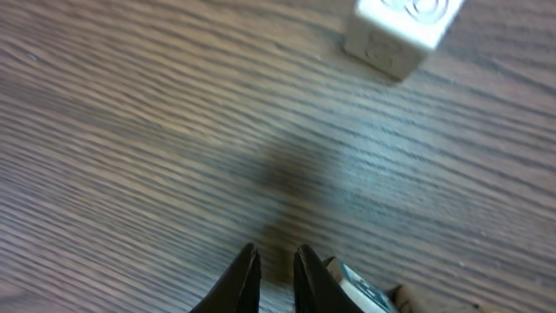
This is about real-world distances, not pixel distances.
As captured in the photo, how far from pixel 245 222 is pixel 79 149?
0.286 ft

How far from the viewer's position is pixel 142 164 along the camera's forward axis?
0.130 m

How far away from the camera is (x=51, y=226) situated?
13.1cm

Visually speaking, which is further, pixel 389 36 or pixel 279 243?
pixel 279 243

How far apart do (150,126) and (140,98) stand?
1.5cm

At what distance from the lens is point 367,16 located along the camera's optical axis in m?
0.096

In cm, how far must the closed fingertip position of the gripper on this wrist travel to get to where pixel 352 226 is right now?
4.0

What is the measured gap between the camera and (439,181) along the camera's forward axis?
0.116 meters

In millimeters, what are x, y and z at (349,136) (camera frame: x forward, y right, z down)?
(122, 32, -8)

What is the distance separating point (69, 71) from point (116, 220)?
0.078 meters

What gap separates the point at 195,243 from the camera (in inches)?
4.88

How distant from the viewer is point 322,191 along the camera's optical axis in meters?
0.121

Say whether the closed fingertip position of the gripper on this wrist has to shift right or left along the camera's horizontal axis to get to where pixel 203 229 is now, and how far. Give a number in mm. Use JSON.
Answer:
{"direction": "left", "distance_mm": 31}

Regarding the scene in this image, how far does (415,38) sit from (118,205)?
0.456 ft

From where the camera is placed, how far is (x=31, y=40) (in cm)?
14.2

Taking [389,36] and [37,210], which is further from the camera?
[37,210]

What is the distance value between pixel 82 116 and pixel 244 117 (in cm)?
8.0

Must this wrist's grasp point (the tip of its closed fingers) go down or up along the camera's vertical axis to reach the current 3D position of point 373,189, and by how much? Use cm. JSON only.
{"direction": "up", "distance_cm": 2.0}

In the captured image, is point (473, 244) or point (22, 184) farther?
point (22, 184)

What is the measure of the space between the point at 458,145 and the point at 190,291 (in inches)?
5.12

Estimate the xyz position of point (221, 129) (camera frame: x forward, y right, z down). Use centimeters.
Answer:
(12.8, -2.4, -1.1)

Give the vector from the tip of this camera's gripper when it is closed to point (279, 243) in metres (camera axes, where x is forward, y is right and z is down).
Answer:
(0.026, 0.002, 0.003)

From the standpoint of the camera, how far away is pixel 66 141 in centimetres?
13.5

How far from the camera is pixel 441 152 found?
0.117 metres

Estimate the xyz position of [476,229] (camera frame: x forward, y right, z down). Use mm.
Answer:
(113, 81, 30)
